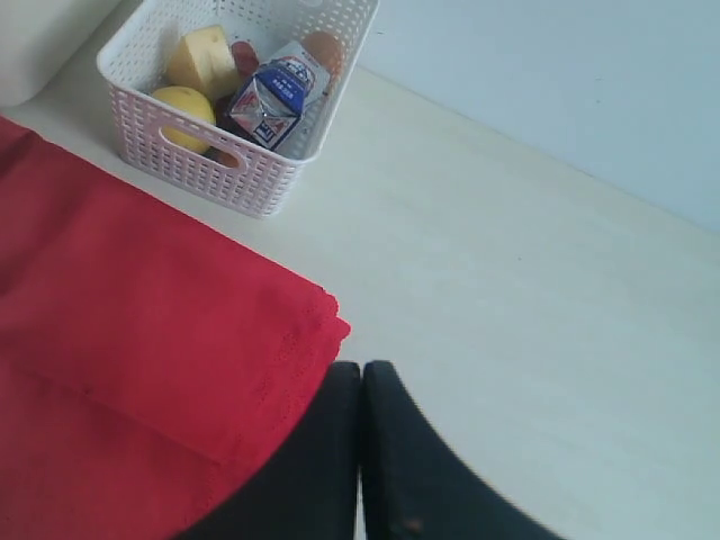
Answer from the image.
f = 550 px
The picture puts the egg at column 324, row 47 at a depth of 19.0 in.
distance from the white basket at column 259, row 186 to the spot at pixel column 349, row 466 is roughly 12.7 in
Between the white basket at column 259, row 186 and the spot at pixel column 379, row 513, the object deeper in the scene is the white basket at column 259, row 186.
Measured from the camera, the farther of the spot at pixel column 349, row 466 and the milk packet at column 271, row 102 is the milk packet at column 271, row 102.
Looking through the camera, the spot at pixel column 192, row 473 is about 12.7 in away.
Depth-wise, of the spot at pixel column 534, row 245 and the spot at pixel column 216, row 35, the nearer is the spot at pixel column 216, row 35.
